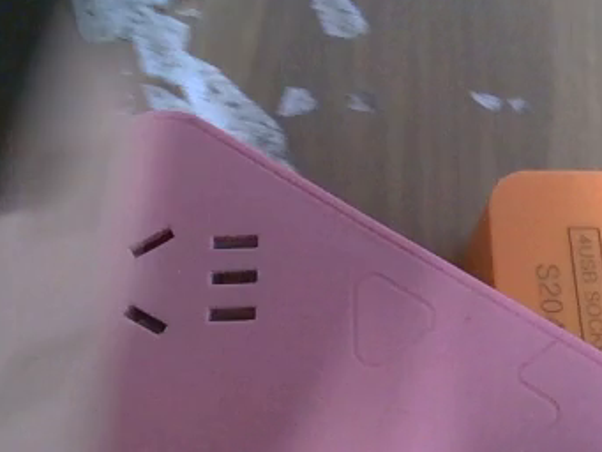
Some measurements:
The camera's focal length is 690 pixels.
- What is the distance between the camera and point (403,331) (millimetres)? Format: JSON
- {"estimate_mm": 105}
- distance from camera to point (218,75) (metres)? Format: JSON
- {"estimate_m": 0.178}
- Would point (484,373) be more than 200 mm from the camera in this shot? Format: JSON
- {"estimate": false}
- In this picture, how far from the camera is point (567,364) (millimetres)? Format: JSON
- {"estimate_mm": 99}
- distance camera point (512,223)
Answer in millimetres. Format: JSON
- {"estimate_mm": 141}
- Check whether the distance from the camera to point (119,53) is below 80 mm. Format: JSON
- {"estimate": false}
